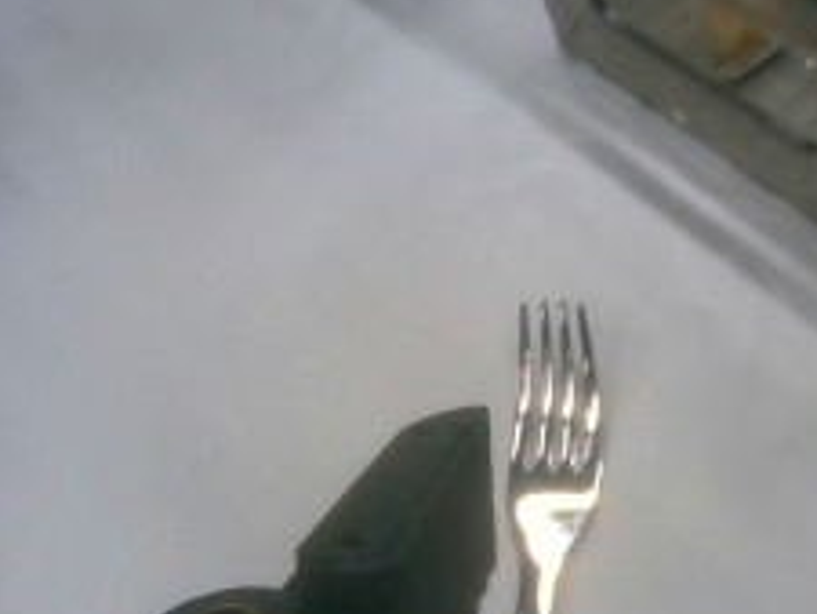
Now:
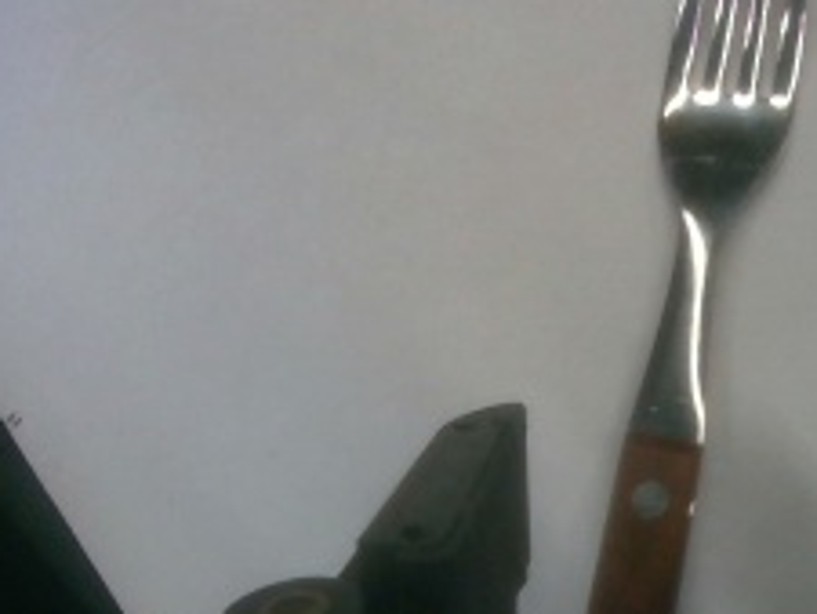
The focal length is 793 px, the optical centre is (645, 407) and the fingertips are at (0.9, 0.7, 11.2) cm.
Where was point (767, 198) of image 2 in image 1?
[588, 538]
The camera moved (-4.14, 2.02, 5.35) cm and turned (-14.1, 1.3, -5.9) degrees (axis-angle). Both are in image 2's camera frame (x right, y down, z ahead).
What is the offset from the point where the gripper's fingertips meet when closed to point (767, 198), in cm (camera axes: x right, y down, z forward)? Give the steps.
In image 1: (588, 538)
Lens distortion: small
Without the rotation = (588, 538) rotated by (14.1, -1.3, 5.9) degrees = (567, 334)
Parallax in x = 567 - 767 = -200 px
Pixels from centre = 567 - 645 = -78 px
Depth = (focal length · move right - pixels from centre · move ahead) / parallax = (793 · (-4.14) - (-78) · 5.35) / (-200) = (-3283.02 - (-417.3)) / (-200) = -2865.72 / (-200) = 14.3 cm
Right of the camera = (x - centre x) · depth / focal length = (767 - 645) · 14.3 / 793 = 2.2 cm
Down from the camera = (y - centre y) · depth / focal length = (198 - 407) · 14.3 / 793 = -3.8 cm
Offset = (right, down, depth) - fingertips = (2.2, -3.8, 14.3) - (0.9, 0.7, 11.2) = (1.3, -4.5, 3.1) cm
Would the fingertips close on that exact spot? no
